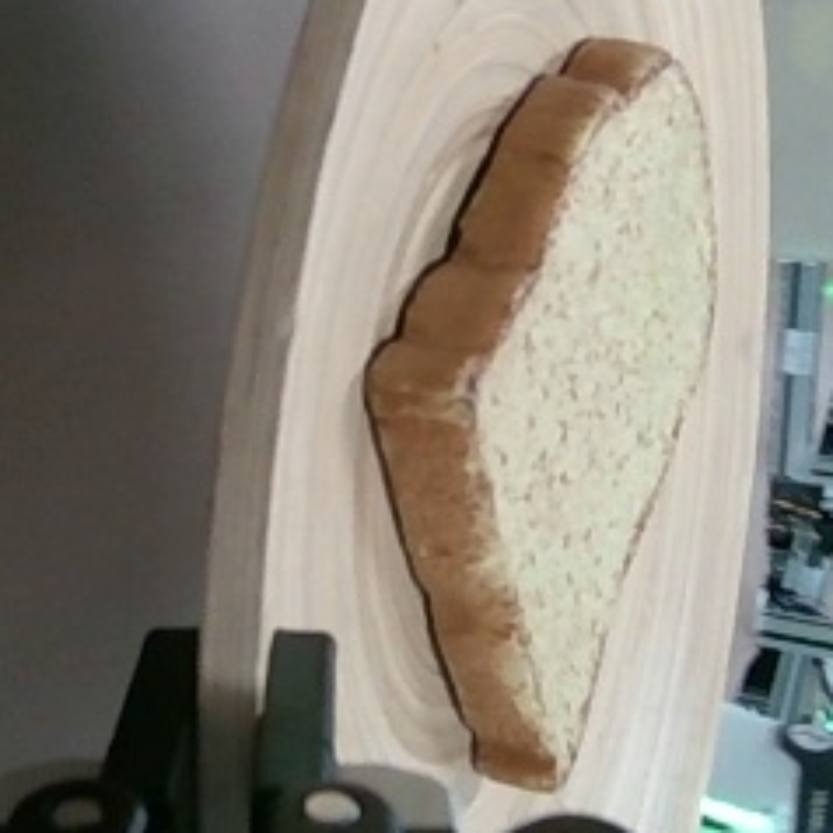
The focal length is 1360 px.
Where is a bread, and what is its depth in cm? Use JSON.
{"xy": [530, 390], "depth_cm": 22.0}
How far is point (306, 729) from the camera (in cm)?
13.6
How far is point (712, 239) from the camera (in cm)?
31.0
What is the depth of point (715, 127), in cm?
32.9
